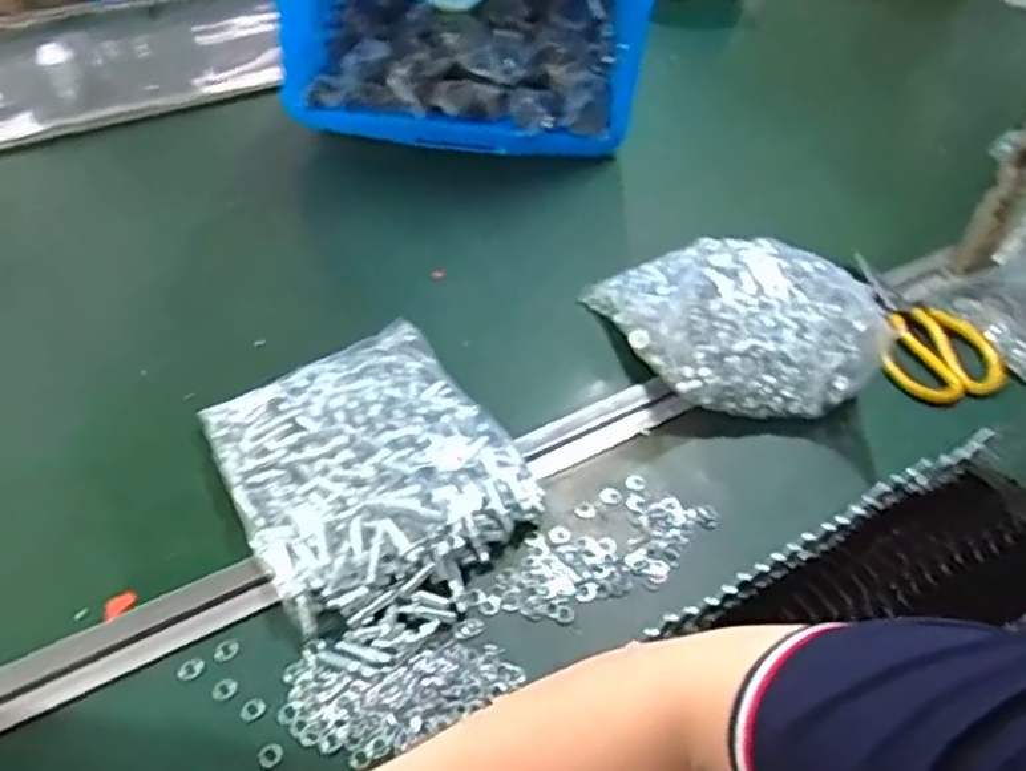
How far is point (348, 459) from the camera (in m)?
0.601
